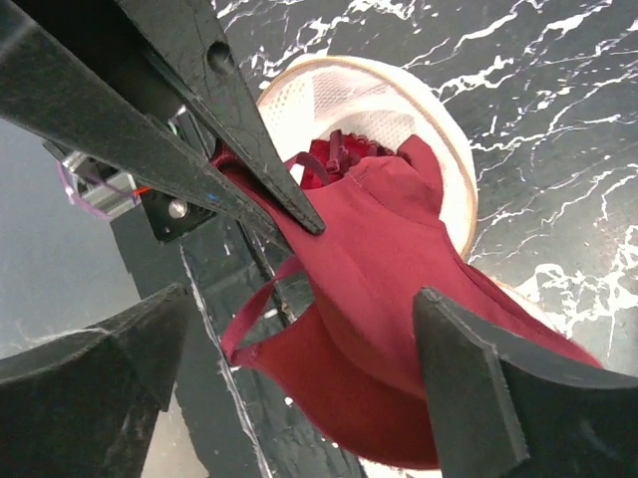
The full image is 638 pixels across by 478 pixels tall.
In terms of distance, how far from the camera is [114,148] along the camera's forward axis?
117 millimetres

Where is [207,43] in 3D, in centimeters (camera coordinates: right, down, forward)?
(-3.0, -5.4, 11.9)

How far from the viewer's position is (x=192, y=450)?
0.38 meters

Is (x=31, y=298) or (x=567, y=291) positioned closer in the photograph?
(x=567, y=291)

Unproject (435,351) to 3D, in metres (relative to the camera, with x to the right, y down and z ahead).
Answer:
(0.033, 0.032, 0.121)

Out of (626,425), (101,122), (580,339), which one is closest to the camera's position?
(626,425)

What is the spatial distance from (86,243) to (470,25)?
1.456 feet

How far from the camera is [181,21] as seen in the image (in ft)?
0.36

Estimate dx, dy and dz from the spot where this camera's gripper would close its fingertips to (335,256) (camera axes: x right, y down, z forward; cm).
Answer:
(1.3, -1.2, 1.8)

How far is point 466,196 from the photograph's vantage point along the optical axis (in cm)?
29.1

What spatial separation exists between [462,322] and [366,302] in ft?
0.17

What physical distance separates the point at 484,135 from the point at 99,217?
1.291ft

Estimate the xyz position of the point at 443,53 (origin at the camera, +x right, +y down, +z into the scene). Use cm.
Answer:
(11.8, -17.7, 41.0)

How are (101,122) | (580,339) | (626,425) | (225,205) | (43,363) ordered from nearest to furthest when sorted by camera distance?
(626,425) → (43,363) → (101,122) → (225,205) → (580,339)

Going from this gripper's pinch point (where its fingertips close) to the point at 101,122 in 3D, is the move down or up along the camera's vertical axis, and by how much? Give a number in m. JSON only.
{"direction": "up", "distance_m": 0.049}

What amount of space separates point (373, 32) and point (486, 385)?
0.42 m

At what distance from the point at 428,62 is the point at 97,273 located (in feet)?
1.28

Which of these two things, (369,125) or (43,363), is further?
(369,125)

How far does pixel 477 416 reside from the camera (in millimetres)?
90

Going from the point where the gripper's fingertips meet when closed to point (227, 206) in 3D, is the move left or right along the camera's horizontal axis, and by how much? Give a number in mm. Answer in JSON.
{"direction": "left", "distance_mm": 24}

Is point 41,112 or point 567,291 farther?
point 567,291

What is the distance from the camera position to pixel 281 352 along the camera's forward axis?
22.6cm

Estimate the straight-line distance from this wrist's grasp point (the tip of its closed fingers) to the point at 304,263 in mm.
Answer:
15

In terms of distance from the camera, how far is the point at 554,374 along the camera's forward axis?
0.07 m

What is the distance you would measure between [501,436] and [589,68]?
1.328 feet

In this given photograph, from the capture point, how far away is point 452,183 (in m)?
0.29

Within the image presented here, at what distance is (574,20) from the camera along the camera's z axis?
38.8cm
